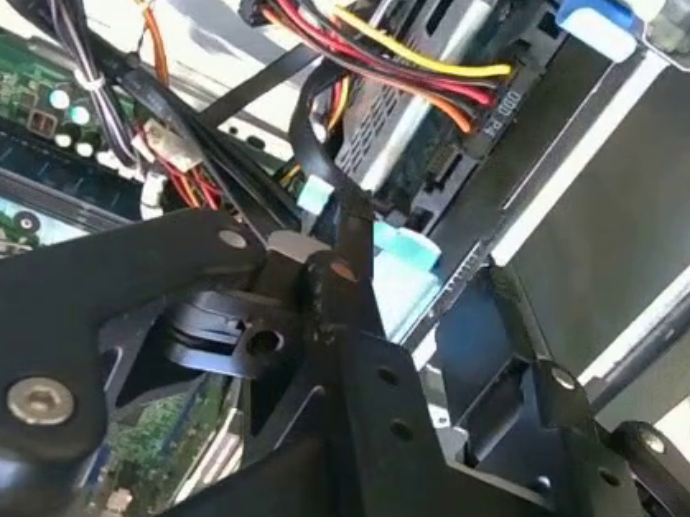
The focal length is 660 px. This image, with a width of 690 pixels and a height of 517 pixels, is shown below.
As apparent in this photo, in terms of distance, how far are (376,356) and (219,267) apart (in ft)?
0.10

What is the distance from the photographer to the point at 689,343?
0.16 metres

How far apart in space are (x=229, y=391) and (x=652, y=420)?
19.9 cm

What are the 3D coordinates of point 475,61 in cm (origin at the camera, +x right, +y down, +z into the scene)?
(3.0, -4.5, 15.2)

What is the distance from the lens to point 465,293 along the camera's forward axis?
6.03 inches

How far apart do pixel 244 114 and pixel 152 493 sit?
0.25 meters

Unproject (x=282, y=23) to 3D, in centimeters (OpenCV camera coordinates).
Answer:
(-1.5, -5.6, 16.1)

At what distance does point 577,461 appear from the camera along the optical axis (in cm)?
9.0

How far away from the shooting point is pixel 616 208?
0.23 meters

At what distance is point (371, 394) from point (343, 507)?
0.02m

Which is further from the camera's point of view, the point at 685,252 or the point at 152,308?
the point at 685,252

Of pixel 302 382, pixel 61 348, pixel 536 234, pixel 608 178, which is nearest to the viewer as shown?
pixel 61 348

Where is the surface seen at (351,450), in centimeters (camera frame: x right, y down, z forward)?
(0.1, 2.2, 7.3)

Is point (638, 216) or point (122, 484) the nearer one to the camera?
point (638, 216)

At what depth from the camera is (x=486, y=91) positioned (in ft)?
0.48

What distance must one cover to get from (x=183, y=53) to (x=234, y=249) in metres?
0.21

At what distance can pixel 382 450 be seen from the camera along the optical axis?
74 millimetres

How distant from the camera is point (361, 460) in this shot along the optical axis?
0.07m

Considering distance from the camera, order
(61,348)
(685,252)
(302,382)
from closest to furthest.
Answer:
1. (61,348)
2. (302,382)
3. (685,252)

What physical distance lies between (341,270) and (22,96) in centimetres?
22.8

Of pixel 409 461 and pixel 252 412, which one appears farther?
pixel 252 412

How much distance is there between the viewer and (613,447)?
0.362 ft

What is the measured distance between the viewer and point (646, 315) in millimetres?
168
